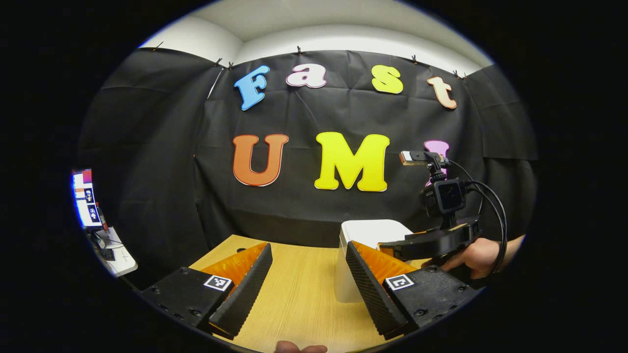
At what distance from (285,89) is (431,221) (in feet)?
3.461

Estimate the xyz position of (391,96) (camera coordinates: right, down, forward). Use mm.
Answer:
(387, -471, 595)

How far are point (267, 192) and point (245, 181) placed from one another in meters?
0.127

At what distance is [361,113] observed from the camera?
621 mm

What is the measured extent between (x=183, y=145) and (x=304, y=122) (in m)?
0.650

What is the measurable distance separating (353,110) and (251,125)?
1.592 feet

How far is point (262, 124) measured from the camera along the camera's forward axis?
66.6 centimetres

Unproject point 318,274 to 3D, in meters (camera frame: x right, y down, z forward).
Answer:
(0.019, 0.376, 0.461)

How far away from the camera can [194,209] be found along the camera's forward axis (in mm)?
708

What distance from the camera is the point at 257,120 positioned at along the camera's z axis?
26.19 inches

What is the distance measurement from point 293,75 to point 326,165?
0.553m

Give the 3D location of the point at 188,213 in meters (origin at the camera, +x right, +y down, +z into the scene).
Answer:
(-0.699, 0.209, 0.661)

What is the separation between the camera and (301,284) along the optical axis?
1.330 ft

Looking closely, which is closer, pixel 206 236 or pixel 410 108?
pixel 410 108

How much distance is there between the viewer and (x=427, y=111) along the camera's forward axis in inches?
23.25

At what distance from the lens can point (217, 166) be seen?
0.700m

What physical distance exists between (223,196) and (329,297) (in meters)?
0.706

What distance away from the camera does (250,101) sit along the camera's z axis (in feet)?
2.183

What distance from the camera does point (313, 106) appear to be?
2.085 feet
